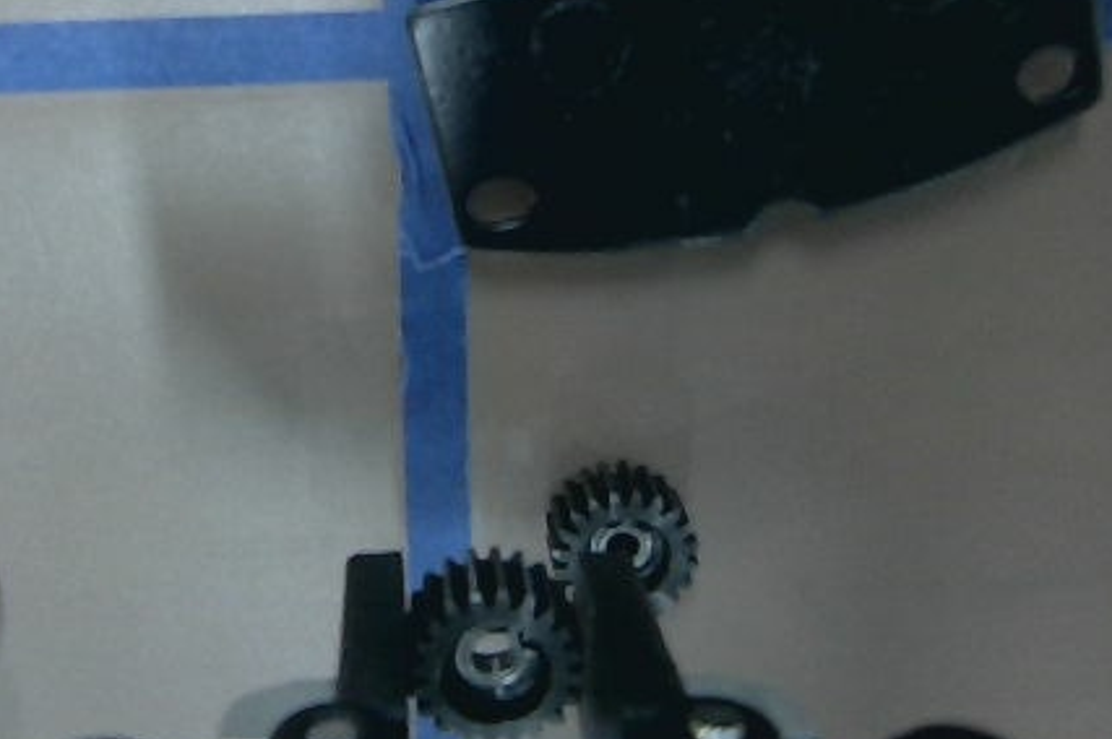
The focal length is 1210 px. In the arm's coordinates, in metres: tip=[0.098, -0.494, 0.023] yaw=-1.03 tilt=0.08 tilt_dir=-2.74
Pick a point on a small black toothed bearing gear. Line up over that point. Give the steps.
Small black toothed bearing gear: at (496, 631)
Where the gripper would land: (488, 627)
Offset right in the image ~ 0.000 m
Offset up in the image ~ 0.006 m
Image right, in the arm's axes = (cos(yaw), sin(yaw)) = (cos(-1.03), sin(-1.03)) = (0.515, -0.857)
Image up, in the arm's axes = (-sin(yaw), cos(yaw)) = (0.857, 0.515)
Move = offset right * image right + offset up * image up = 0.000 * (0.515, -0.857) + 0.006 * (0.857, 0.515) = (0.005, 0.003) m
New position = tip + move = (0.098, -0.494) + (0.005, 0.003) = (0.103, -0.491) m
Distance to move = sqrt(0.005**2 + 0.003**2) = 0.006 m
Already lined up (within 0.02 m)? 0.006 < 0.02, so yes
